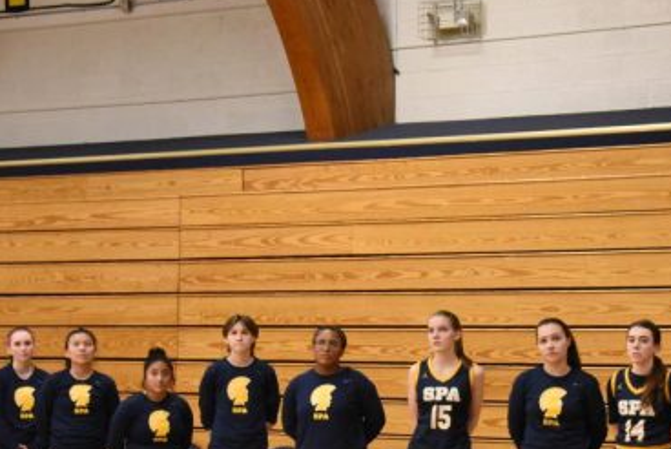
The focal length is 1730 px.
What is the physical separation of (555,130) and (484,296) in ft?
4.09

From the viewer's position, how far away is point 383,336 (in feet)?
40.8

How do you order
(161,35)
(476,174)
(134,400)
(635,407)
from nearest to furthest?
(635,407)
(134,400)
(476,174)
(161,35)

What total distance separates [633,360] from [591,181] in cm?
335

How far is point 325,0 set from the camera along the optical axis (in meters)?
12.6

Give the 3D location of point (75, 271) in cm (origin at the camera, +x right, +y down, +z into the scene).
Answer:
(-206, 38, 1401)

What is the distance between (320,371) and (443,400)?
2.44ft

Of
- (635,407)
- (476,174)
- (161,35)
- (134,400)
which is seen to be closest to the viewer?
(635,407)

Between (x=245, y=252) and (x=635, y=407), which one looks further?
(x=245, y=252)

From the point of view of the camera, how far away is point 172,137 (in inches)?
557

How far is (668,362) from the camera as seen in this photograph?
11109mm

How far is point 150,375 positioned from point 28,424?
3.30 feet

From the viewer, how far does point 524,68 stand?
12.4 meters

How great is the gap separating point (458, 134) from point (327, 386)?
142 inches

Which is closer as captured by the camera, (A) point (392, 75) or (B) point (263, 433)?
(B) point (263, 433)

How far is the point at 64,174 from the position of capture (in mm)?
14161

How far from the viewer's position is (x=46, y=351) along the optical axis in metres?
14.1

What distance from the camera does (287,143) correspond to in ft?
42.8

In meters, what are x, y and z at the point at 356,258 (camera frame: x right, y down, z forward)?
(0.15, 0.24, 12.58)

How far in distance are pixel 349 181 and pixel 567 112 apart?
168cm

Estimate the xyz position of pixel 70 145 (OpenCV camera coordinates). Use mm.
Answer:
(-2194, -651, 14716)

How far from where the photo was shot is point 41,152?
14.6 metres

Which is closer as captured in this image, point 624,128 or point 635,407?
point 635,407
